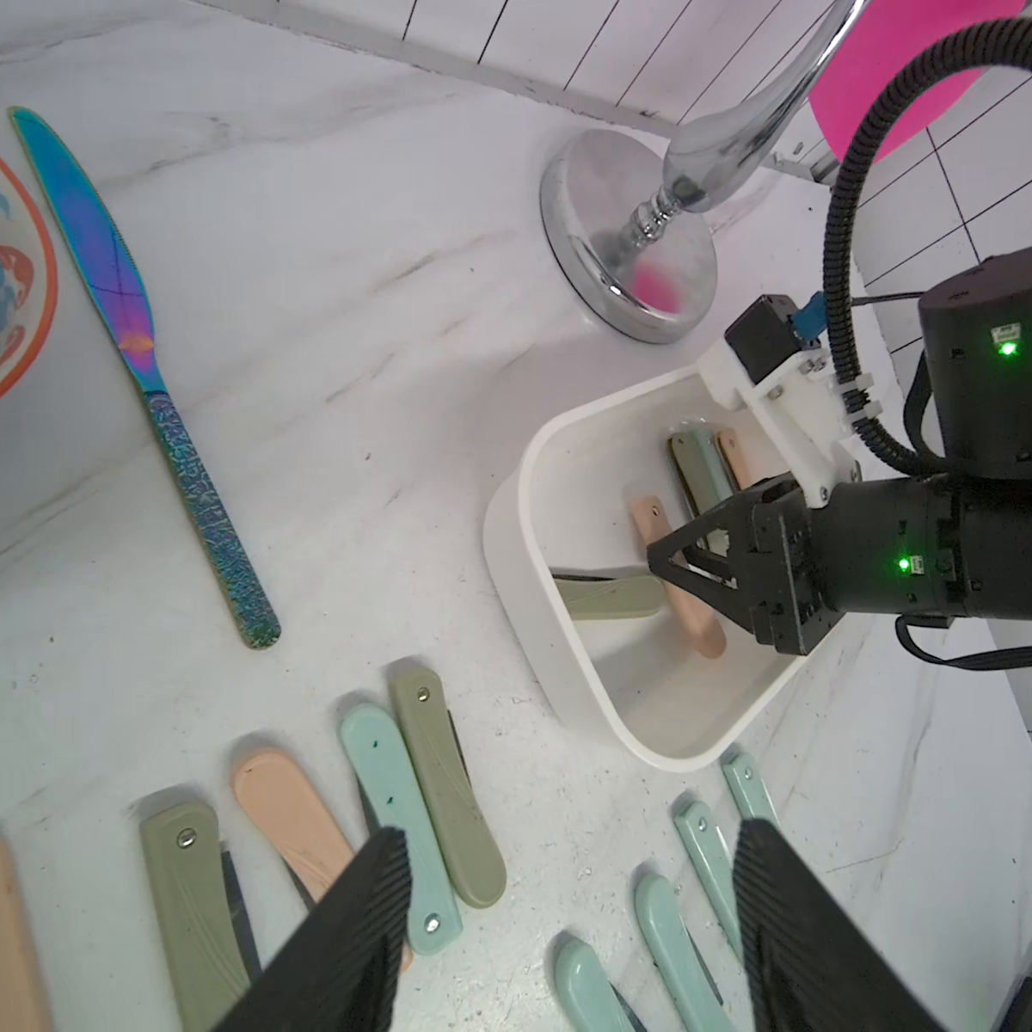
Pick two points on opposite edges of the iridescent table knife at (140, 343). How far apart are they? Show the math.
Physical size ~ 22.1 cm
Edge pixels: (38, 116), (274, 641)
Apparent size = sqrt((274 - 38)**2 + (641 - 116)**2) = 576 px
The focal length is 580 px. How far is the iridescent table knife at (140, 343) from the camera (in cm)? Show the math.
Distance from the camera = focal length * physical size / apparent size = 580 * 22.1 / 576 = 22.3 cm
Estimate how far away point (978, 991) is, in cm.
44.1
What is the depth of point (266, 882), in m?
0.215
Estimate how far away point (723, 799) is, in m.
0.346
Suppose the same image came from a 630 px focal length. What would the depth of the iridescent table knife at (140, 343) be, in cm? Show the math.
Distance from the camera = focal length * physical size / apparent size = 630 * 22.1 / 576 = 24.2 cm
